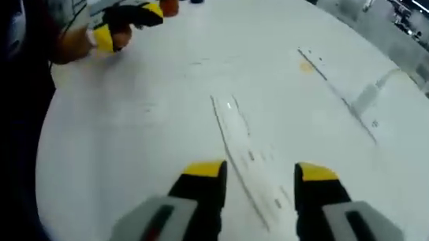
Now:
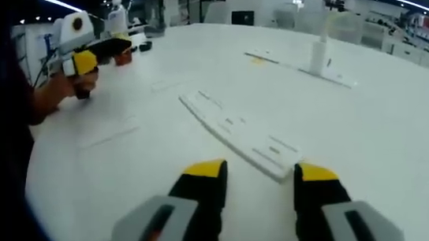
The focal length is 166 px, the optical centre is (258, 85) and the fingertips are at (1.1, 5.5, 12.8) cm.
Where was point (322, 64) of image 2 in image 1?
[366, 107]
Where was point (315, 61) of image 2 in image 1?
[361, 100]
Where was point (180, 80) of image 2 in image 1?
[220, 66]
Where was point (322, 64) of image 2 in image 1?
[366, 107]
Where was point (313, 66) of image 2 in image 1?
[357, 103]
